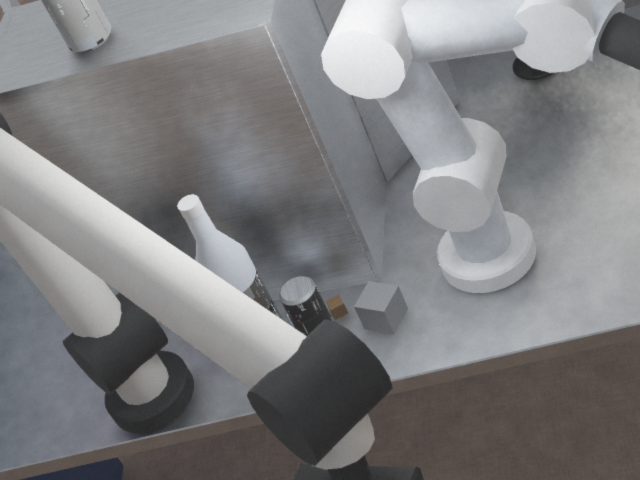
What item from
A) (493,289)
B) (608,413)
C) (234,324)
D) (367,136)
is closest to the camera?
(234,324)

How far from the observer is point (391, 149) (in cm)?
192.0

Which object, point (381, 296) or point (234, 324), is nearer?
point (234, 324)

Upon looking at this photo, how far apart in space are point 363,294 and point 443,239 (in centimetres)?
15.1

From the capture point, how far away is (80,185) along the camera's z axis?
4.587 feet

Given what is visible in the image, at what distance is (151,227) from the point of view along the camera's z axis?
1.736 metres

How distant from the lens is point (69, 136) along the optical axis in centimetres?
162.5

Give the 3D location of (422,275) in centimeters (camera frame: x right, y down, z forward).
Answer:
(15.2, 5.3, 176.0)

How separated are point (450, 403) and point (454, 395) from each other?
0.078 ft

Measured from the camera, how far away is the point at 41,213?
1.377 m

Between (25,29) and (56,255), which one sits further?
(25,29)

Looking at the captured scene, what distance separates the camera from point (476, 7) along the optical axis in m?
1.459

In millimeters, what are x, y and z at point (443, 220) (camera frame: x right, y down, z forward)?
(169, -27, 1620)

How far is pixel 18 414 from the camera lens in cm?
183.8

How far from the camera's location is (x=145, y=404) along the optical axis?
5.612 ft

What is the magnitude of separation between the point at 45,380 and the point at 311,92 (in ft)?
2.155

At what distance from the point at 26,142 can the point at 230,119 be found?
0.292 m
